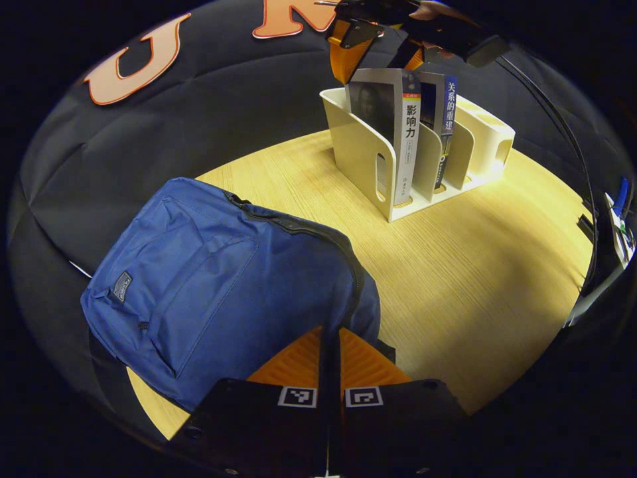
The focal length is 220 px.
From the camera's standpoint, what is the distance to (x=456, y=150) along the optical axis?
0.283 meters

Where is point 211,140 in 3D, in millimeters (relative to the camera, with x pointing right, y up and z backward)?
(-305, 320, -489)

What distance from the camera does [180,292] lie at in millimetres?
215

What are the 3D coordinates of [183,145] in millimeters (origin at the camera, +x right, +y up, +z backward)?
(-382, 301, -457)

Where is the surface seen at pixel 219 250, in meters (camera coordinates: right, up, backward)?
(-0.129, -0.016, -0.254)

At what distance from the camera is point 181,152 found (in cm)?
47.0

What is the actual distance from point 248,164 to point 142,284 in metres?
0.455

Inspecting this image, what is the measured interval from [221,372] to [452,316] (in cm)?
26.9

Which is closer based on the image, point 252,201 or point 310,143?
point 252,201

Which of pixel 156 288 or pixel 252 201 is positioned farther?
pixel 252 201

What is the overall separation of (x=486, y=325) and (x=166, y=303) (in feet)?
1.312

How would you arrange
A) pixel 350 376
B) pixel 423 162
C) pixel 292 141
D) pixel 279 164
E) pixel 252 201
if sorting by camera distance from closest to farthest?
pixel 350 376 → pixel 423 162 → pixel 252 201 → pixel 279 164 → pixel 292 141

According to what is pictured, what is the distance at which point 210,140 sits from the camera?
0.488 metres

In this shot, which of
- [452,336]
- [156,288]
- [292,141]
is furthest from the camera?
[292,141]

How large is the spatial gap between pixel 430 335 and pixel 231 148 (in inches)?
26.58

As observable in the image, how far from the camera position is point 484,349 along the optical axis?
15.8 cm

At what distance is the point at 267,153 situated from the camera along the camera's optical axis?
1.851ft

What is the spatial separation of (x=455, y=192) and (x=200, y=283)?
1.432 ft

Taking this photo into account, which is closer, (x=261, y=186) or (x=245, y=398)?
(x=245, y=398)

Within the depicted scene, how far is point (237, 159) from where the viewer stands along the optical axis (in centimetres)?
58.3

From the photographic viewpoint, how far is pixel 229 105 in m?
0.422

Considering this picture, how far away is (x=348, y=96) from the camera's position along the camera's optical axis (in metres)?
0.301

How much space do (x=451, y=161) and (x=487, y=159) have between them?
9.3 centimetres
